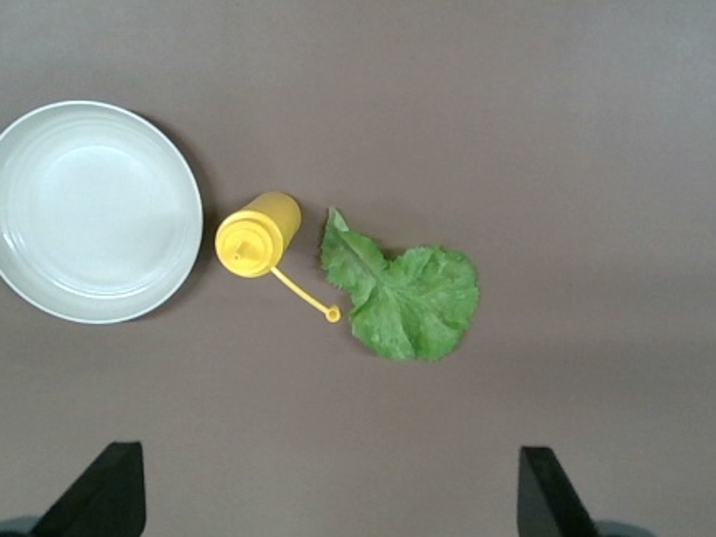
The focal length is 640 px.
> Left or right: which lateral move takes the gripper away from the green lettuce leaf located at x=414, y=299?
Left.
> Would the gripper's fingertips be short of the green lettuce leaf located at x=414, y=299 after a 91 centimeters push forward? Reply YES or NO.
NO.
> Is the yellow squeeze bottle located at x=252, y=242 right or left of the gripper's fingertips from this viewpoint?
Left.
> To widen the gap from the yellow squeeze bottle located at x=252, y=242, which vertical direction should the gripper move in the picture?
Down.
